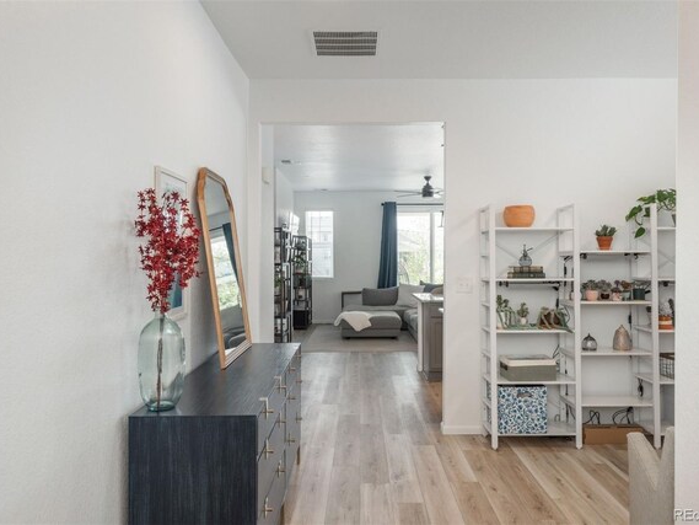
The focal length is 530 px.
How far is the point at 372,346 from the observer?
8065 mm

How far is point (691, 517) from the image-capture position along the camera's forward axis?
1.12m

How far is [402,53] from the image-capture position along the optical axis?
3.54m

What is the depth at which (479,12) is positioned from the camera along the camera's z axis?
2.95 metres

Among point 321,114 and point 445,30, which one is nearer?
point 445,30

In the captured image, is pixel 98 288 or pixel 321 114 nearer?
pixel 98 288

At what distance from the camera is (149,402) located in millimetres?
1885

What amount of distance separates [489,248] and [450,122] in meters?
1.06

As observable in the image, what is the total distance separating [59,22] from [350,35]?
207 centimetres

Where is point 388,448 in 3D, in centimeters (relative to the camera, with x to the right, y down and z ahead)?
(28, 130, 368)

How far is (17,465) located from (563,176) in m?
3.92

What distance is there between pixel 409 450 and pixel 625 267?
7.23 ft

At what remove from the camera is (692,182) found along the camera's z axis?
1153 millimetres

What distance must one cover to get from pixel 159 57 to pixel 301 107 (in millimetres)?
1929

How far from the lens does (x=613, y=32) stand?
319cm

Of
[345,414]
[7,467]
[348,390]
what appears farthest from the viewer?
[348,390]

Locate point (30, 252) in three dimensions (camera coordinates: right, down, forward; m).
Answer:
(-0.82, -0.03, 1.37)

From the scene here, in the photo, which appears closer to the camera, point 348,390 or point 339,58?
point 339,58

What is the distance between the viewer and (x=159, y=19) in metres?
2.27

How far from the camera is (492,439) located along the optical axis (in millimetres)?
3775

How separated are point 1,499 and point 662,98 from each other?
4.69 metres

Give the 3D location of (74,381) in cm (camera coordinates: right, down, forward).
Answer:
(-82, 36, 160)

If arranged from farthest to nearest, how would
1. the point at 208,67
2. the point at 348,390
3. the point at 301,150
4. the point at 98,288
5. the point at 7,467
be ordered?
1. the point at 301,150
2. the point at 348,390
3. the point at 208,67
4. the point at 98,288
5. the point at 7,467
